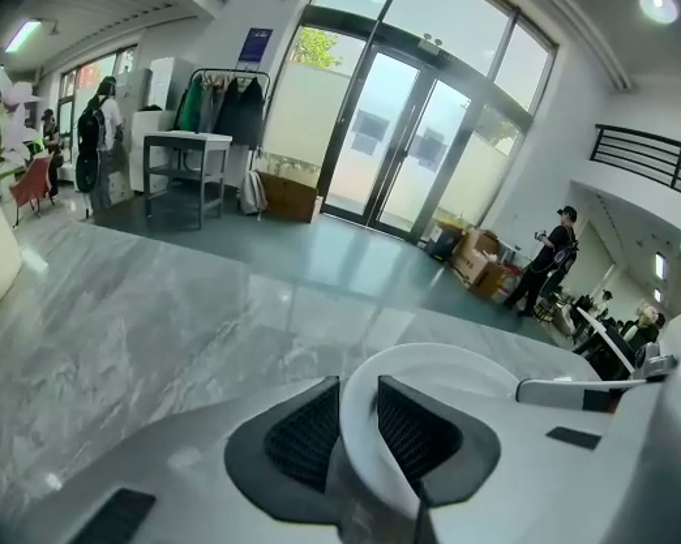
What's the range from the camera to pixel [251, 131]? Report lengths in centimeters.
169.0 cm
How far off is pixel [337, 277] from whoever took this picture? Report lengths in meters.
1.581 m
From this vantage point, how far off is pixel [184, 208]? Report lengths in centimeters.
166.9 cm
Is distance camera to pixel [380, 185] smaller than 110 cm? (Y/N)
N
